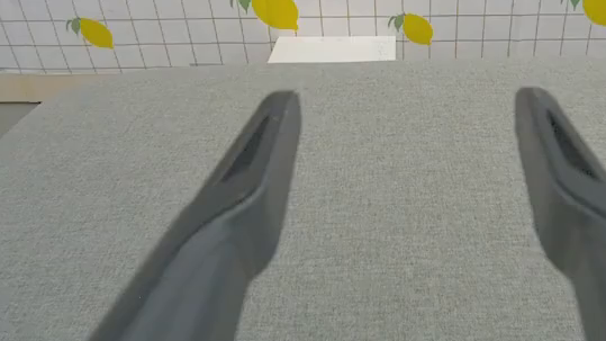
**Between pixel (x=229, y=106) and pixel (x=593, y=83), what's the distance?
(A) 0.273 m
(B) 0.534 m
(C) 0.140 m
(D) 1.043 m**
(A)

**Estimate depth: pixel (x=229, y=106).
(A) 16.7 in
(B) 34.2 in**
(A)

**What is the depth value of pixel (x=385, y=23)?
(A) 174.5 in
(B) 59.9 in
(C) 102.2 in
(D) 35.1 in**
(D)

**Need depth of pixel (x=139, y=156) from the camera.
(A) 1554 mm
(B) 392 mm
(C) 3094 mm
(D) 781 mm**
(B)

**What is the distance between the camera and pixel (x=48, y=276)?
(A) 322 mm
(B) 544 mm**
(A)

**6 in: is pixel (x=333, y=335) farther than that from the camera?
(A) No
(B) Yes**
(B)

